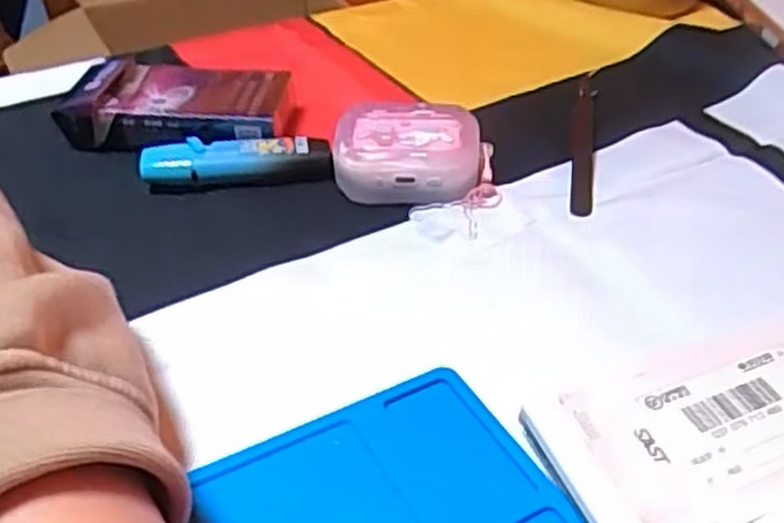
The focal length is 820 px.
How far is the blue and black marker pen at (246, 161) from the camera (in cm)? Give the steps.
Edge pixels: (138, 163), (331, 160)
Actual span across the view ≈ 8.9 cm
Span in the image = √((331 - 138)² + (163 - 160)²) = 193 px
Distance = focal length · actual span / span in the image = 820 · 8.9 / 193 = 37.8 cm
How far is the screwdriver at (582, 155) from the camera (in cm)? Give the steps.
Edge pixels: (585, 75), (582, 218)
Actual span across the view ≈ 7.1 cm
Span in the image = √((585 - 582)² + (218 - 75)²) = 143 px
Distance = focal length · actual span / span in the image = 820 · 7.1 / 143 = 40.7 cm
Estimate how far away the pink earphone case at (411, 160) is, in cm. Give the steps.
Edge pixels: (331, 151), (488, 151)
Actual span across the view ≈ 7.1 cm
Span in the image = 488 - 331 = 157 px
Distance = focal length · actual span / span in the image = 820 · 7.1 / 157 = 37.1 cm
